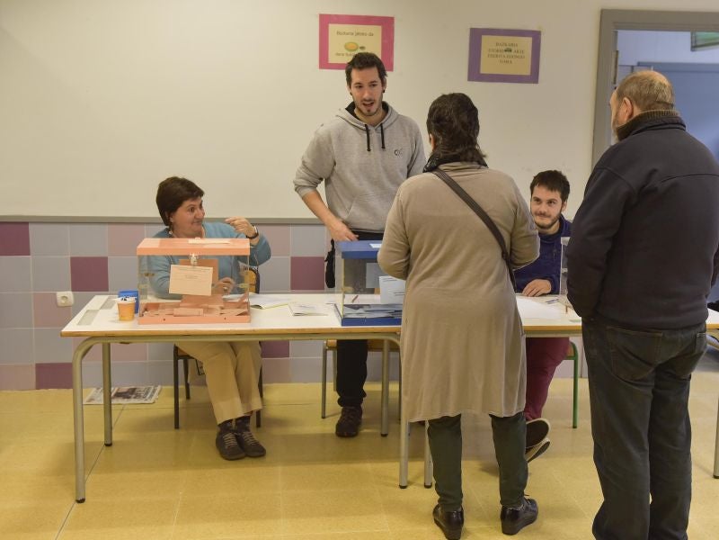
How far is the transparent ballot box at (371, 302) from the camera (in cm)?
288.7
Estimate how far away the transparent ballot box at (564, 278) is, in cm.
322.9
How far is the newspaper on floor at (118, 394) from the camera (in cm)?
394.7
